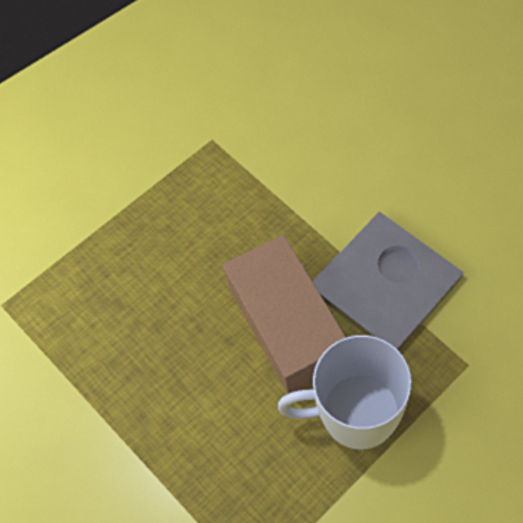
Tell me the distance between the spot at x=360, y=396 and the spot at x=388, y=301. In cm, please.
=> 11.6 cm.
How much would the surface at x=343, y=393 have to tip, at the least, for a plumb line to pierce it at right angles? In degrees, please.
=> 0°.
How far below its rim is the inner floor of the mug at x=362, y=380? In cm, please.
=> 10.3 cm.
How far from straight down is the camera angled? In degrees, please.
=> 27°.
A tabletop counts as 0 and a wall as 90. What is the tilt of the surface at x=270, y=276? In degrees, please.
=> 0°.
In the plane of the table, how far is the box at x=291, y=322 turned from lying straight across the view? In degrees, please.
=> 63°.
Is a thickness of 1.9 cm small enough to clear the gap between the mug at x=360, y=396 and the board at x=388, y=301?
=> Yes.
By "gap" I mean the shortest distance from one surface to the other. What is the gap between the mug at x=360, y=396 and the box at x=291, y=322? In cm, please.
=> 0.8 cm.
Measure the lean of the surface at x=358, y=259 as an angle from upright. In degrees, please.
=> 90°.
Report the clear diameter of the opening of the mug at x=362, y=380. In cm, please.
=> 9.4 cm.
